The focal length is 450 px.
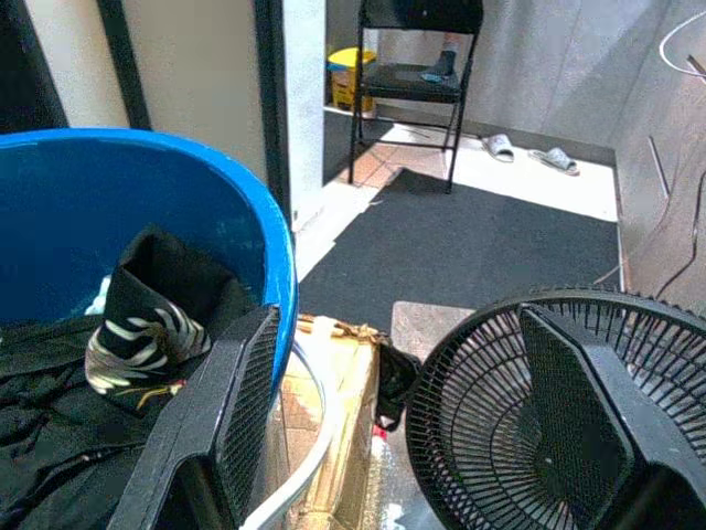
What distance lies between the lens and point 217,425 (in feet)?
0.232

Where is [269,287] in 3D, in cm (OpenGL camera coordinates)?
(-3.7, -1.3, -19.0)

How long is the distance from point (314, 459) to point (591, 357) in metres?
0.127

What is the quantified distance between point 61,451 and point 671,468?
0.892 ft

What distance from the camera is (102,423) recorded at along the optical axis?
0.819 feet

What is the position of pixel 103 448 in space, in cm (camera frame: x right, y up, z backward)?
(-13.6, -10.2, -23.5)

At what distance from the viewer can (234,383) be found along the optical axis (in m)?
0.079

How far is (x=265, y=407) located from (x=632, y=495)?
6.7 centimetres

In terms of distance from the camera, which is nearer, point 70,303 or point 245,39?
point 70,303

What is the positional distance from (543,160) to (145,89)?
1456mm

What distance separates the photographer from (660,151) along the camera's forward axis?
3.878ft

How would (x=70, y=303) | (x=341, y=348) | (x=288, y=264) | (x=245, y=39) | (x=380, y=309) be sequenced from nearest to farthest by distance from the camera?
(x=288, y=264), (x=70, y=303), (x=341, y=348), (x=245, y=39), (x=380, y=309)

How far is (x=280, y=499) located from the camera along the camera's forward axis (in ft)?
0.522

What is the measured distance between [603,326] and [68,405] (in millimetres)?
384

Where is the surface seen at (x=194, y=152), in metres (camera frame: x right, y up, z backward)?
(-0.102, 0.066, -0.279)

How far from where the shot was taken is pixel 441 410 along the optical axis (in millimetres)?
450

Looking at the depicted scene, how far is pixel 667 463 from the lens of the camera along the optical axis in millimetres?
66

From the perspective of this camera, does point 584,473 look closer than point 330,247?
Yes

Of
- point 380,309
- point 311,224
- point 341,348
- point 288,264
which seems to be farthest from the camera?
point 311,224

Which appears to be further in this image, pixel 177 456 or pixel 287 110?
pixel 287 110

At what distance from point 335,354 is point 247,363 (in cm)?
37.9

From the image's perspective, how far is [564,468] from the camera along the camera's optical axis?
8.7cm

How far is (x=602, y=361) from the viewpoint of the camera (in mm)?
80
